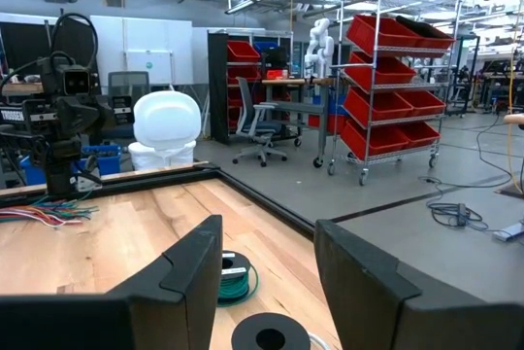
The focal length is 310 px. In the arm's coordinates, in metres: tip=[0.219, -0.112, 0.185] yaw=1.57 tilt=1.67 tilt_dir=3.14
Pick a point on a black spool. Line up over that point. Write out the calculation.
Black spool: pixel (269, 331)
Going straight down, the gripper lands: below the picture
Error right in the picture ≈ 0.008 m
Error up in the picture ≈ 0.137 m
Picture right, in the arm's axes = (cos(yaw), sin(yaw)) = (cos(1.57), sin(1.57)) = (0.001, 1.000)
Picture up, in the arm's axes = (-sin(yaw), cos(yaw)) = (-1.000, 0.001)
Move = error right * picture right + error up * picture up = 0.008 * (0.001, 1.000) + 0.137 * (-1.000, 0.001) = (-0.137, 0.008) m
Target = tip + move = (0.219, -0.112) + (-0.137, 0.008) = (0.082, -0.104) m
Distance to move = sqrt((-0.137)^2 + 0.008^2) = 0.137 m
Lined up before moving (within 0.02 m)? 0.137 >= 0.02, so no
